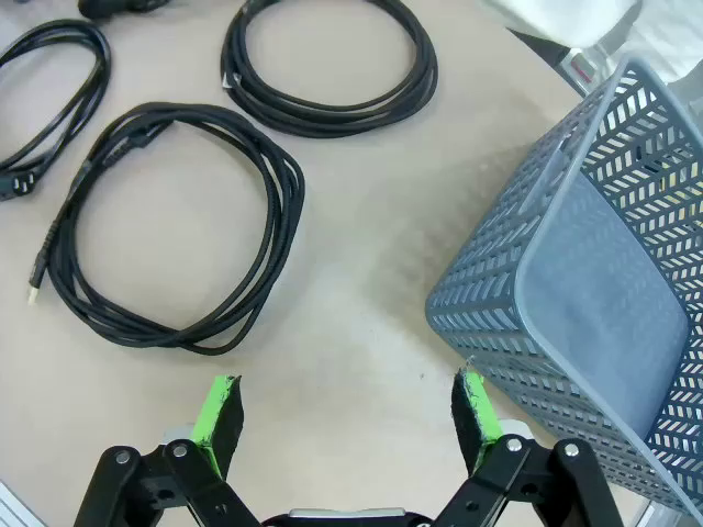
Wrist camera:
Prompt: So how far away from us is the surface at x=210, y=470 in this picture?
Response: 8.3 centimetres

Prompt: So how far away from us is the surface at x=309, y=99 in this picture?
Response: 27.1 centimetres

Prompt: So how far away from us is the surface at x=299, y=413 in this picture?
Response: 24.1 centimetres

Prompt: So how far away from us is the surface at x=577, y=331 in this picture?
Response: 28.4 centimetres

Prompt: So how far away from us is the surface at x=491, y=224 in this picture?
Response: 24.1 centimetres

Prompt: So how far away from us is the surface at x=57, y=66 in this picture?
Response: 23.6 centimetres

